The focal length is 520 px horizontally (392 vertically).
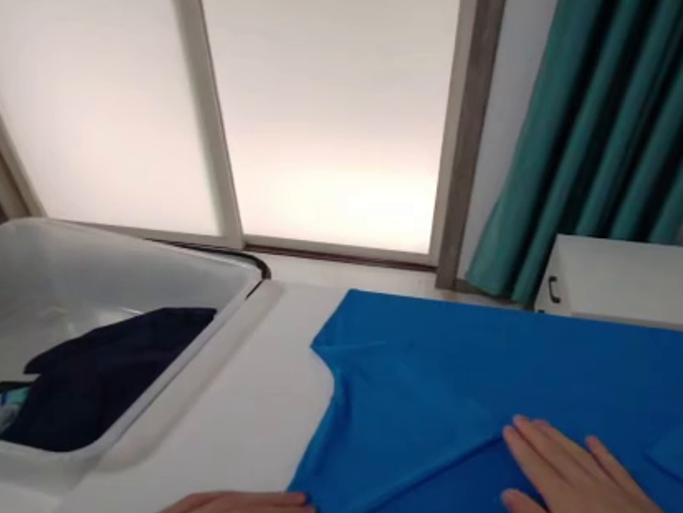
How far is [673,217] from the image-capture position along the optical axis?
126.7 centimetres

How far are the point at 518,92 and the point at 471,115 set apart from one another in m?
0.172

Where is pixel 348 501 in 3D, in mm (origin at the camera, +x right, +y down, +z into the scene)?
(9, 230, 394)

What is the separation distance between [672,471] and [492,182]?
3.765 feet

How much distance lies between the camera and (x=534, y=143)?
122.7cm

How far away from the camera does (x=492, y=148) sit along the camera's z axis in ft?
4.403

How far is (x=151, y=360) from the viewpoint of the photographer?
61.9 cm

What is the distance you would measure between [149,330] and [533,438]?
18.04 inches

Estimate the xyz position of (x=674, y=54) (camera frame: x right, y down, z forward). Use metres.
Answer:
(0.708, -0.569, 0.976)

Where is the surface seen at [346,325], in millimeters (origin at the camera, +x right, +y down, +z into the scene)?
(10, 99, 587)

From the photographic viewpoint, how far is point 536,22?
1054mm

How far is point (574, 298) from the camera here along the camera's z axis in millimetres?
1134

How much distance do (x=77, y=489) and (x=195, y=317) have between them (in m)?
0.267

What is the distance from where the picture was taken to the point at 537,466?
37.6 cm

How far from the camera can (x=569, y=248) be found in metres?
1.299

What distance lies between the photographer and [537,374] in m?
0.495
